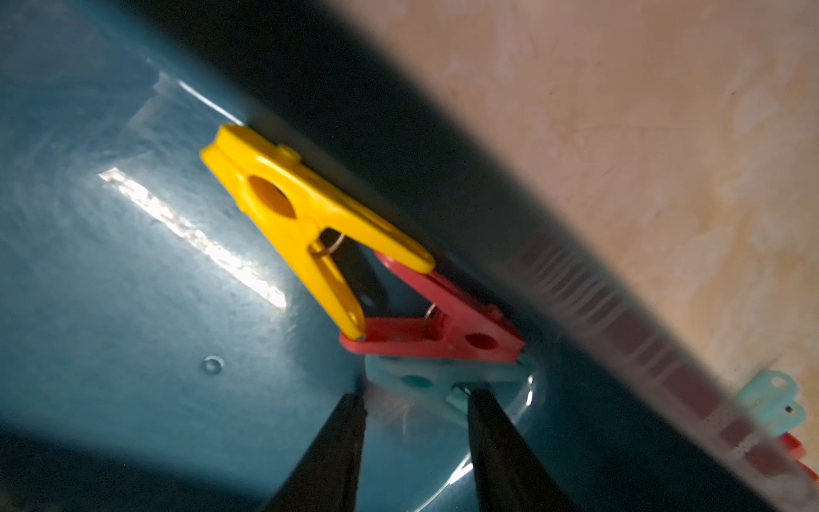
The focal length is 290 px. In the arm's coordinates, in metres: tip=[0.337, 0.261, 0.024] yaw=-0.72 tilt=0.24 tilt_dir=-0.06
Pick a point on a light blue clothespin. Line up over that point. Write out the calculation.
Light blue clothespin: at (425, 380)
Spot straight below the gripper: (409, 400)
Offset right in the picture ≈ 0.005 m
Offset up in the picture ≈ 0.008 m
Picture right, in the arm's axes = (cos(yaw), sin(yaw)) = (cos(-0.72), sin(-0.72)) = (0.752, -0.659)
Picture up, in the arm's axes = (-sin(yaw), cos(yaw)) = (0.659, 0.752)
Move = offset right × picture right + offset up × picture up = 0.005 × (0.752, -0.659) + 0.008 × (0.659, 0.752) = (0.009, 0.003) m
Goal = tip + move = (0.337, 0.261) + (0.009, 0.003) = (0.346, 0.264) m
Distance to move = √(0.009² + 0.003²) = 0.009 m
Lined up already (within 0.02 m)? 0.009 < 0.02, so yes
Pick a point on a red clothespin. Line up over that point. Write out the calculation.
Red clothespin: at (442, 327)
Spot straight below the gripper: (409, 400)
Offset right in the picture ≈ 0.010 m
Offset up in the picture ≈ 0.028 m
Picture right, in the arm's axes = (cos(yaw), sin(yaw)) = (cos(-0.72), sin(-0.72)) = (0.752, -0.659)
Picture up, in the arm's axes = (-sin(yaw), cos(yaw)) = (0.659, 0.752)
Move = offset right × picture right + offset up × picture up = 0.010 × (0.752, -0.659) + 0.028 × (0.659, 0.752) = (0.026, 0.014) m
Goal = tip + move = (0.337, 0.261) + (0.026, 0.014) = (0.363, 0.275) m
Distance to move = √(0.026² + 0.014²) = 0.030 m
Lined up already (within 0.02 m)? 0.030 ≥ 0.02, so no
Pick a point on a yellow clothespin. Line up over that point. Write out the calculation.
Yellow clothespin: at (306, 220)
Spot straight below the gripper: (409, 400)
Offset right in the picture ≈ -0.026 m
Offset up in the picture ≈ 0.063 m
Picture right, in the arm's axes = (cos(yaw), sin(yaw)) = (cos(-0.72), sin(-0.72)) = (0.752, -0.659)
Picture up, in the arm's axes = (-sin(yaw), cos(yaw)) = (0.659, 0.752)
Move = offset right × picture right + offset up × picture up = -0.026 × (0.752, -0.659) + 0.063 × (0.659, 0.752) = (0.022, 0.065) m
Goal = tip + move = (0.337, 0.261) + (0.022, 0.065) = (0.359, 0.326) m
Distance to move = √(0.022² + 0.065²) = 0.069 m
Lined up already (within 0.02 m)? 0.069 ≥ 0.02, so no
